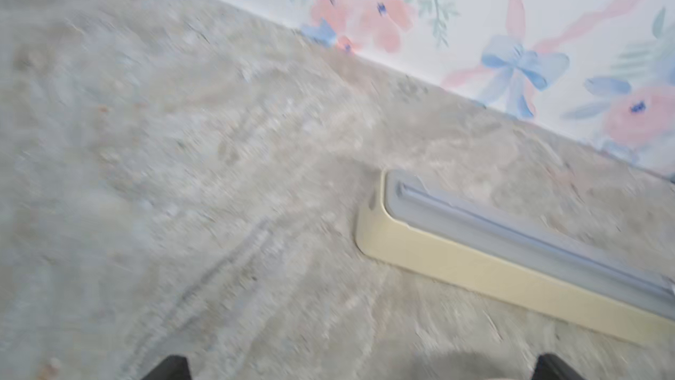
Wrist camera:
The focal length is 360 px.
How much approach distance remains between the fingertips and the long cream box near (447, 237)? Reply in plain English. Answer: Around 167 mm to go.
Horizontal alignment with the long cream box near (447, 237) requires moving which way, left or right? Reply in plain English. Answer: Right, as far as I can tell.
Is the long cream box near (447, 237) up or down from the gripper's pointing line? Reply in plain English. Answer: Shift down.
